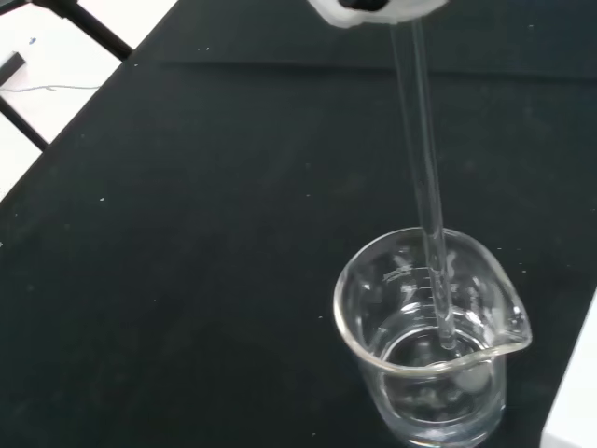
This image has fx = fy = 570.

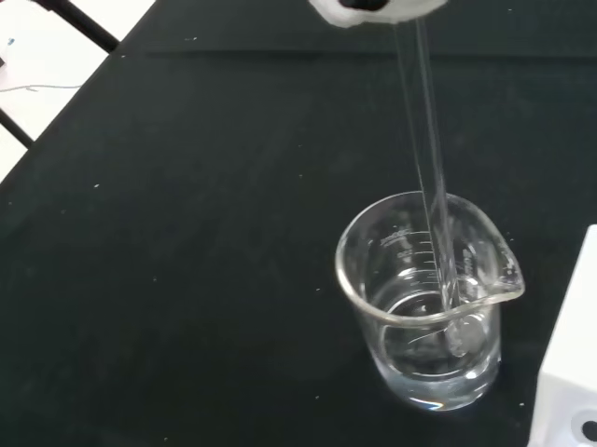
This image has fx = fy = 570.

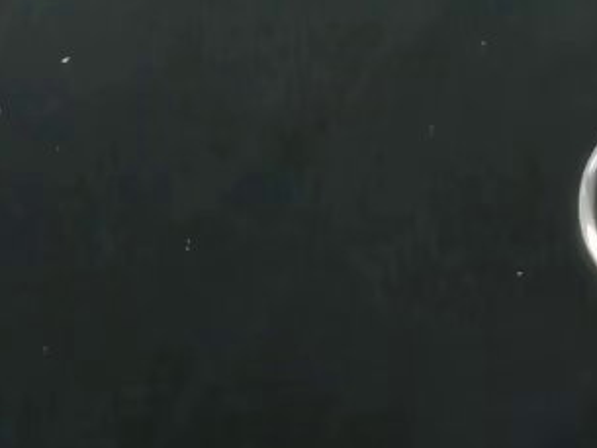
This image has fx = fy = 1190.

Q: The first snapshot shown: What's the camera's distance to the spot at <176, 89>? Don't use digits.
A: Fifty-four centimetres.
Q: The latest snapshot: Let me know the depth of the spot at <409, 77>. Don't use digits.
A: Forty-three centimetres.
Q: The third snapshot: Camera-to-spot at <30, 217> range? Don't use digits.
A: Forty-six centimetres.
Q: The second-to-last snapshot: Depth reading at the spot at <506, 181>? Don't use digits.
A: Thirty-seven centimetres.
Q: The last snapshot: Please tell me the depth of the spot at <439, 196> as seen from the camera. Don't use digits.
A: Forty centimetres.
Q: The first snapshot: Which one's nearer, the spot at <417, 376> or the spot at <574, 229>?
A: The spot at <417, 376>.
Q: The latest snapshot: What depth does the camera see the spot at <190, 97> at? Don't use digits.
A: Forty-seven centimetres.
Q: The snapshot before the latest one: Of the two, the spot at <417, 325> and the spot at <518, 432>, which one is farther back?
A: The spot at <518, 432>.
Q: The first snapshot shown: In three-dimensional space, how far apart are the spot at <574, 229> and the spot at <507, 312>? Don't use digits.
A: Fifteen centimetres.
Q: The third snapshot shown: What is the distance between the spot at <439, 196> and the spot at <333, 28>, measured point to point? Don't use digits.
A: Ten centimetres.
